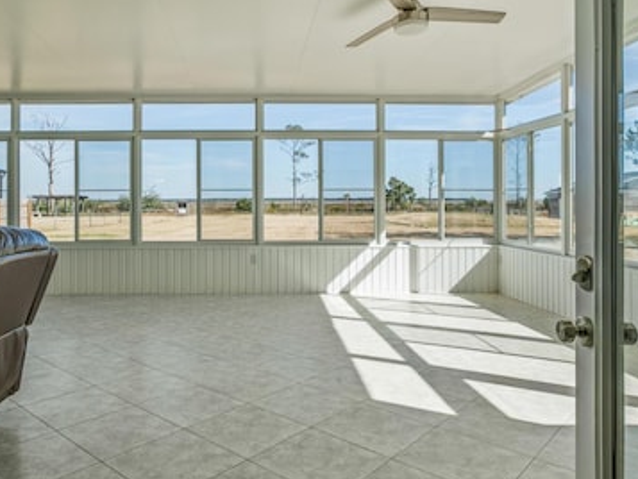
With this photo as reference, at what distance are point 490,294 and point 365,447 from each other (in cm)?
482

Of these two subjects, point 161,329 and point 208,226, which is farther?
point 208,226

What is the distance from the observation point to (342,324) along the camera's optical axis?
5.20 m

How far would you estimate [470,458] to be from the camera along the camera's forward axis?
8.60 feet

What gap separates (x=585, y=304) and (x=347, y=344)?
3281mm

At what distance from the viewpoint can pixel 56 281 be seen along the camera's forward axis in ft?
20.6

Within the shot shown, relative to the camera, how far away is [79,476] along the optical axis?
224cm

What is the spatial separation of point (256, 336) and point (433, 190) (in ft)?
11.9

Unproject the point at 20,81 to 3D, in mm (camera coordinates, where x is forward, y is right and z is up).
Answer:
(5388, -3672, 1942)

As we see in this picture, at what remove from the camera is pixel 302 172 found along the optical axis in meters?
6.79

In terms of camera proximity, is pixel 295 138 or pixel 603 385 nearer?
pixel 603 385

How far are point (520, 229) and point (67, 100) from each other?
6324 millimetres

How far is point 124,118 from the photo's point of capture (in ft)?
20.8

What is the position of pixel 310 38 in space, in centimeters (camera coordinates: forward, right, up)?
(433, -10, 186)

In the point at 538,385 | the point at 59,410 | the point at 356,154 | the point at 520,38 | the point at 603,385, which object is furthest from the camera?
the point at 356,154

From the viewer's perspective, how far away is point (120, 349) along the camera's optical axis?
415 centimetres

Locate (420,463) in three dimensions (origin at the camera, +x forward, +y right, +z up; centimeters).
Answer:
(254, 47, -107)

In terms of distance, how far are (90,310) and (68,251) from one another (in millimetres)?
1284

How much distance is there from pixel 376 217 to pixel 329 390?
12.7 ft

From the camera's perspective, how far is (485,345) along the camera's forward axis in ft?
15.0

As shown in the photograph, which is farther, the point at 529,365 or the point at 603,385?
the point at 529,365

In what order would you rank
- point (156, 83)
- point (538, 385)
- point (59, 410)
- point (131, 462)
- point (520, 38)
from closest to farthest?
point (131, 462) → point (59, 410) → point (538, 385) → point (520, 38) → point (156, 83)

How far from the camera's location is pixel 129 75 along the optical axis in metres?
5.36
